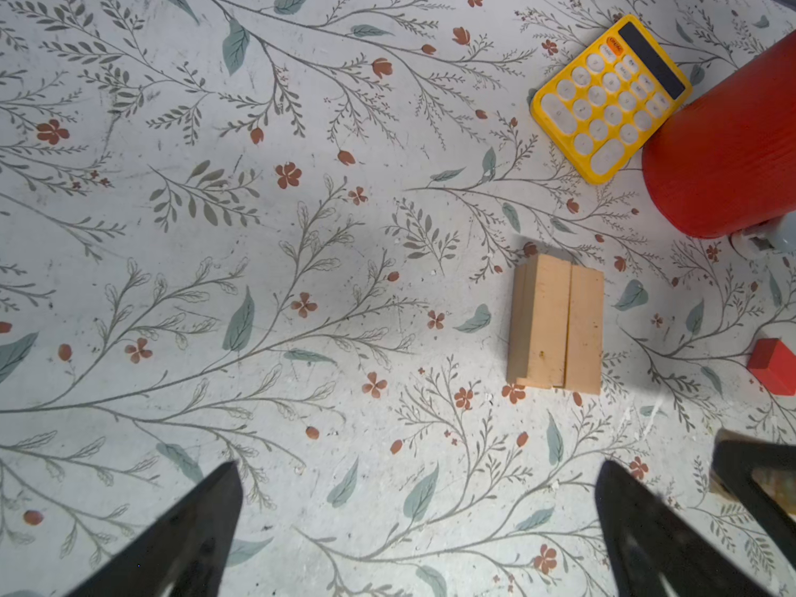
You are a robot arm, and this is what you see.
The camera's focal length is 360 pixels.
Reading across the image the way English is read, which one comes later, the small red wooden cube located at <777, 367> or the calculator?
The small red wooden cube.
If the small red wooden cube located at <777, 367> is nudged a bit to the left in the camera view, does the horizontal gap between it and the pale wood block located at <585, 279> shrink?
Yes.
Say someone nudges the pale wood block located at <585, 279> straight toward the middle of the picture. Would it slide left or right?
Left.
